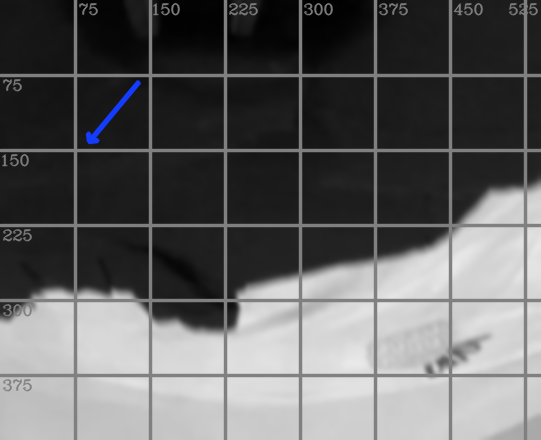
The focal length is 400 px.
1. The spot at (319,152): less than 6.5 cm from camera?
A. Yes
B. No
B. No
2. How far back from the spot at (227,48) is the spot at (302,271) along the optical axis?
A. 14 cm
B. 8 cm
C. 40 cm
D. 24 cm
A. 14 cm
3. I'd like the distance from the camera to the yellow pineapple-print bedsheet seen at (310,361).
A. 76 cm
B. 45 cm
B. 45 cm
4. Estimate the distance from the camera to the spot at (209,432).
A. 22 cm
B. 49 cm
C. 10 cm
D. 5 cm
B. 49 cm
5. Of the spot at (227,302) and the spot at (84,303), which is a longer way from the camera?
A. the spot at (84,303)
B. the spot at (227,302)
A. the spot at (84,303)
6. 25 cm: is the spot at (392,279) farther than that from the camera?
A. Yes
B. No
A. Yes
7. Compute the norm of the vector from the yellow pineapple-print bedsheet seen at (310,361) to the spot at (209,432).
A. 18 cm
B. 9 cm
A. 18 cm
